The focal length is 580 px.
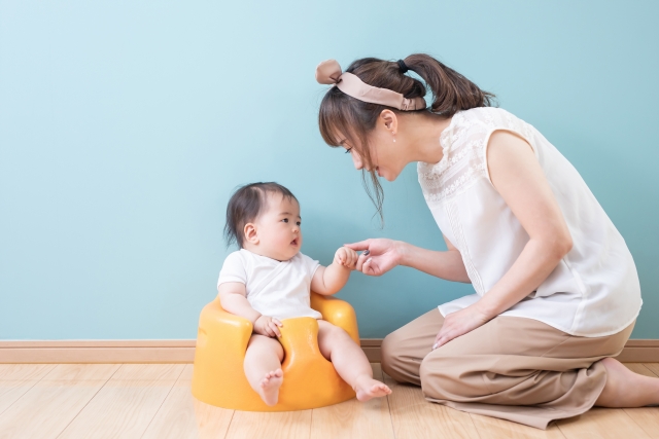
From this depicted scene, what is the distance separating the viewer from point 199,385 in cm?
132

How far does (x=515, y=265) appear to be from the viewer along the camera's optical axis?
3.95ft

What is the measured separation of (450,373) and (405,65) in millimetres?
671

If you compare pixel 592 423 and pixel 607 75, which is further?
pixel 607 75

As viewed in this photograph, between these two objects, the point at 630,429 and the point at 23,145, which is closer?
the point at 630,429

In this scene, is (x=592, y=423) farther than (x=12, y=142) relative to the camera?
No

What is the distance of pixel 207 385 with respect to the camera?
129 centimetres

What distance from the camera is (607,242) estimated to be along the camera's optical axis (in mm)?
1245

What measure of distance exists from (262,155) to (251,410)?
662 millimetres

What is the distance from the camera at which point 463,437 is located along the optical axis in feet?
3.57

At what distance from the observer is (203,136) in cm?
154

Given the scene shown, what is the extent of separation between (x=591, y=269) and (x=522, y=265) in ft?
0.51

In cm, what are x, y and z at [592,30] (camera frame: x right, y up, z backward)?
(68, 49, -149)

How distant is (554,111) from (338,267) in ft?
2.31

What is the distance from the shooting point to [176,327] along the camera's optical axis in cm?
160

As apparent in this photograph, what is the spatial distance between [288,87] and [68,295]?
83 cm

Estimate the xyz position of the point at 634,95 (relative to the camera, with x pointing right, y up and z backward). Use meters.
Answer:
(0.80, 0.33, -1.51)

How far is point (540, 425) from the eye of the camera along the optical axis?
1.12 meters

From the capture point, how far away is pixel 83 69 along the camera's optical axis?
5.00 feet

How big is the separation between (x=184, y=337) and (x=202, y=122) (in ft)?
1.94

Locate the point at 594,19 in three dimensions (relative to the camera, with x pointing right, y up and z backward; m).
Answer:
(0.68, 0.52, -1.48)
